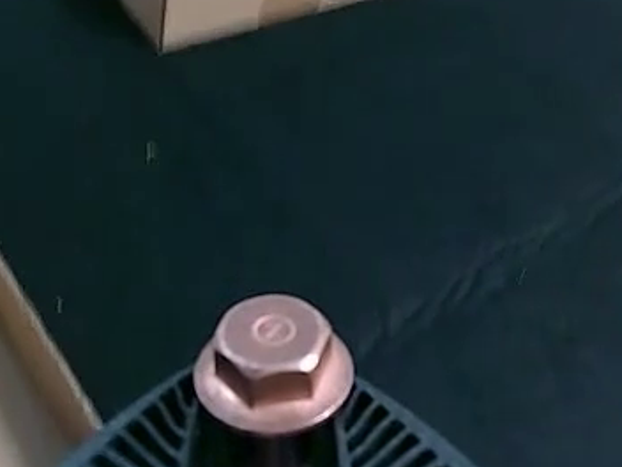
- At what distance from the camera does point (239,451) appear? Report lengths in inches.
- Depth: 4.4 inches.
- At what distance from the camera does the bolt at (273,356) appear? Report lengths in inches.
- Depth: 4.2 inches.
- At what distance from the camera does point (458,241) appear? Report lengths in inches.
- Depth: 14.6 inches.
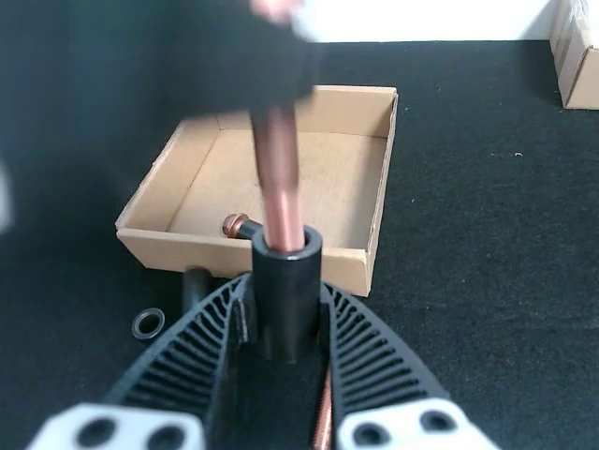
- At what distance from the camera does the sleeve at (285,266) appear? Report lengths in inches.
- Depth: 4.3 inches.
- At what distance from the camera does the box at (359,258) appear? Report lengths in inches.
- Depth: 9.2 inches.
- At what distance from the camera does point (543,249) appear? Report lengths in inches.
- Depth: 9.9 inches.
